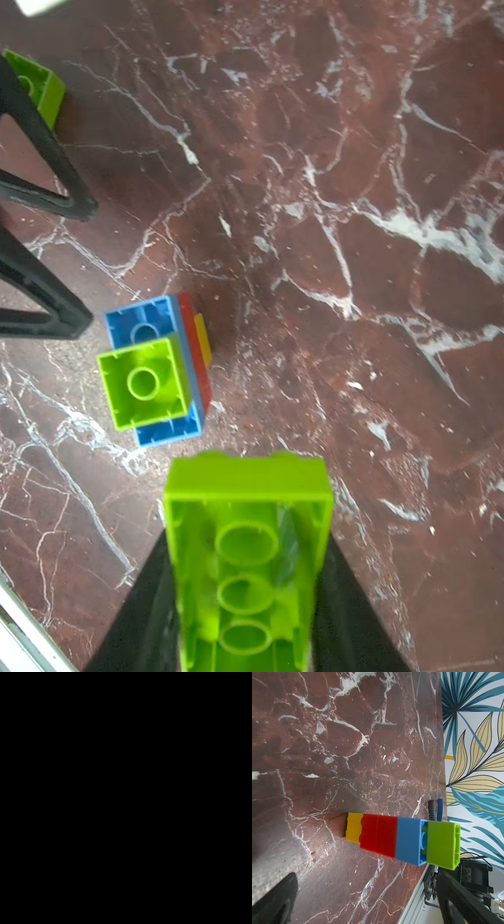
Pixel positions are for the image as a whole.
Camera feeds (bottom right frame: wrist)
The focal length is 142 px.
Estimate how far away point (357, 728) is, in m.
0.198
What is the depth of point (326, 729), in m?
0.158
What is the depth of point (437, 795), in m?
0.538
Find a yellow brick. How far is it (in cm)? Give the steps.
Location: (354, 828)
Endpoints: (352, 841), (355, 813)
Size in the image = √((355 − 352)² + (841 − 813)²) = 28 px
Physical size ≈ 3.2 cm
Distance = focal length × physical size / size in the image = 142 × 3.2 / 28 = 16.2 cm
